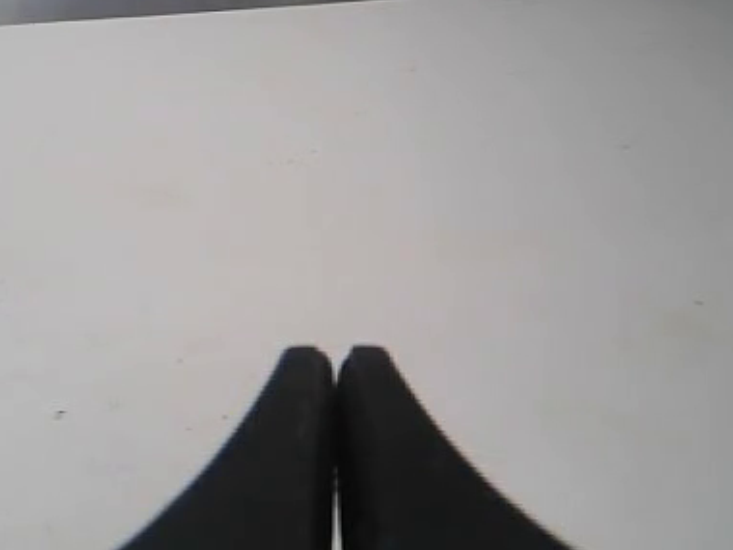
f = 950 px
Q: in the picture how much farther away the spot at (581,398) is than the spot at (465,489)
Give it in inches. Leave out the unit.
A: 11.0
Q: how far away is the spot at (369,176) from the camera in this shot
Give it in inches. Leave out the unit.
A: 19.1
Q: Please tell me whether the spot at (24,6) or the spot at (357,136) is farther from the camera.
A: spot at (24,6)
